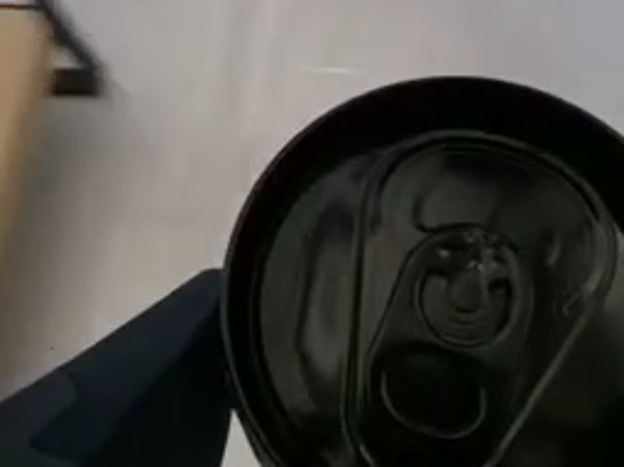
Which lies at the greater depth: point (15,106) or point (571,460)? Point (15,106).
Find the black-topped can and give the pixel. (468,319)
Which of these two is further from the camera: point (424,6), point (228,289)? Point (424,6).
